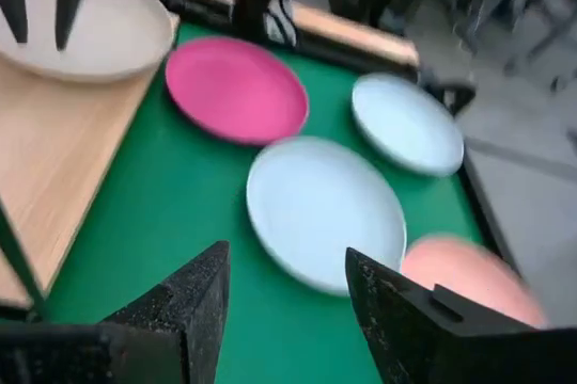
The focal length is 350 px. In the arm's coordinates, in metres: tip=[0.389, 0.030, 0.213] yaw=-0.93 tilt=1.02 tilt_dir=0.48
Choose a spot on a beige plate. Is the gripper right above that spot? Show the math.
Beige plate: pixel (94, 53)
Spot straight below the gripper: (195, 370)
Error right in the image ~ -0.149 m
Error up in the image ~ 0.294 m
Image right, in the arm's axes = (cos(yaw), sin(yaw)) = (cos(-0.93), sin(-0.93)) = (0.598, -0.802)
Image up, in the arm's axes = (-sin(yaw), cos(yaw)) = (0.802, 0.598)
Move = error right * image right + error up * image up = -0.149 * (0.598, -0.802) + 0.294 * (0.802, 0.598) = (0.147, 0.295) m
Target = tip + move = (0.389, 0.030) + (0.147, 0.295) = (0.536, 0.325) m
Distance to move = sqrt(0.147**2 + 0.295**2) = 0.330 m
Lined up (within 0.02 m)? 0.330 >= 0.02, so no
